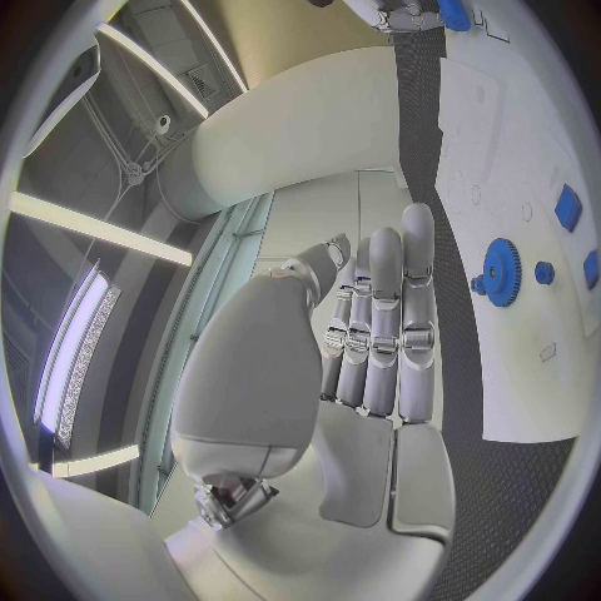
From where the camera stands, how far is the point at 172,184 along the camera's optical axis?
1253mm

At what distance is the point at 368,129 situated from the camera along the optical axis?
2.618 feet

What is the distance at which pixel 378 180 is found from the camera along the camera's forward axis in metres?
1.255

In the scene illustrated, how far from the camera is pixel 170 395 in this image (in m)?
1.191

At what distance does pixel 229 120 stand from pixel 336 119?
2.443 ft

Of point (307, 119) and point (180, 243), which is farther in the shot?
point (180, 243)

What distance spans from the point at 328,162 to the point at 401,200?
0.601m

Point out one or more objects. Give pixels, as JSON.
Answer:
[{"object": "blue gear", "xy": [501, 271]}]

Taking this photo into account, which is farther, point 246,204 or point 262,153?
point 246,204

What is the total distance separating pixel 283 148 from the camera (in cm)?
101.3

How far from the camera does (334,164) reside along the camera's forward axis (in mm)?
1048

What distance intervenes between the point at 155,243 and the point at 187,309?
2.159 ft

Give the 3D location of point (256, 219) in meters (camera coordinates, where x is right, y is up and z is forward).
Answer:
(-0.610, 0.852, 2.049)

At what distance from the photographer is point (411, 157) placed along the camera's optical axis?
0.403m

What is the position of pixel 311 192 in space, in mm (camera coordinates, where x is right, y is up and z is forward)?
(73, 849, 1512)

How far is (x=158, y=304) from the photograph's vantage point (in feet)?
4.279

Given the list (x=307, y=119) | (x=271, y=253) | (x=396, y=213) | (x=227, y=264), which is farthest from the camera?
(x=227, y=264)

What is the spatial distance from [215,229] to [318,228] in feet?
4.138
